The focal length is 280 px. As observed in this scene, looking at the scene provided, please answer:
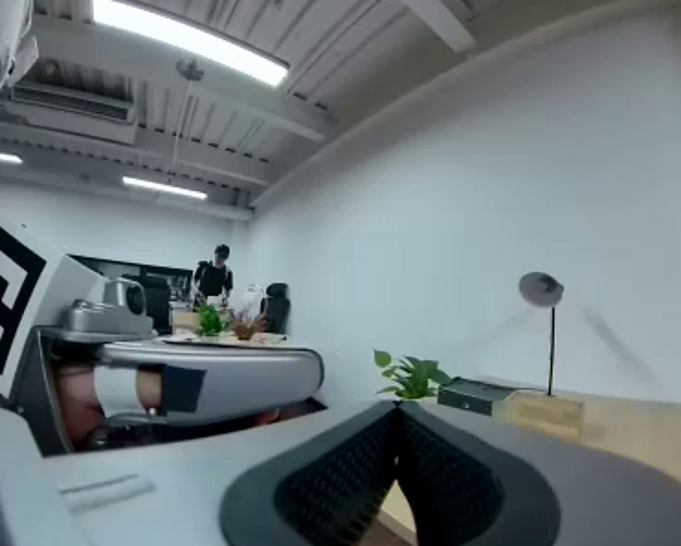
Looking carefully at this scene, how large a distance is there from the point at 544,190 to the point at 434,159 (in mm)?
752

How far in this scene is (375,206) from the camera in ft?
6.674

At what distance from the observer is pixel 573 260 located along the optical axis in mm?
880

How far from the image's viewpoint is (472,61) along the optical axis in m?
1.259

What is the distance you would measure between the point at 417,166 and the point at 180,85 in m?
2.209

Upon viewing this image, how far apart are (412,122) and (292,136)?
6.241 ft

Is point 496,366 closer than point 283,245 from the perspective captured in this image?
Yes

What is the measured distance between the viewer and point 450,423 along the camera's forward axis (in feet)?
0.264

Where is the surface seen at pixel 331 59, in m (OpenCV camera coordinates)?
(-0.140, -1.670, 1.891)

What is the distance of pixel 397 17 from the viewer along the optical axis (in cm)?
139.1

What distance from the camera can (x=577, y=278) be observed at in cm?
86.3

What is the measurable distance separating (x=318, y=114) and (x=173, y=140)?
6.906 feet

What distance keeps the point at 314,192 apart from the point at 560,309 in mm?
2543

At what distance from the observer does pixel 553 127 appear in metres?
0.951

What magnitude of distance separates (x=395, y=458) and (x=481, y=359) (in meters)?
1.344

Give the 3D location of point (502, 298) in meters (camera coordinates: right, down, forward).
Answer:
(0.753, 0.126, 1.154)

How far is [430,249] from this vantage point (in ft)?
5.117

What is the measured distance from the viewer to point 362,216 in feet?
7.075

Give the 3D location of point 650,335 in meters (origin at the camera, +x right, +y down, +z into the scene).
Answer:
(1.086, 0.240, 0.597)

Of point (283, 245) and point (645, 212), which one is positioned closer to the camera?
point (645, 212)

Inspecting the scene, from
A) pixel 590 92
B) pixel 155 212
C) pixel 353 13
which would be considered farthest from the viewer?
pixel 155 212

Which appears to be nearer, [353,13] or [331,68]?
[353,13]

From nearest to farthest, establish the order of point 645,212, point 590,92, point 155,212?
1. point 645,212
2. point 590,92
3. point 155,212
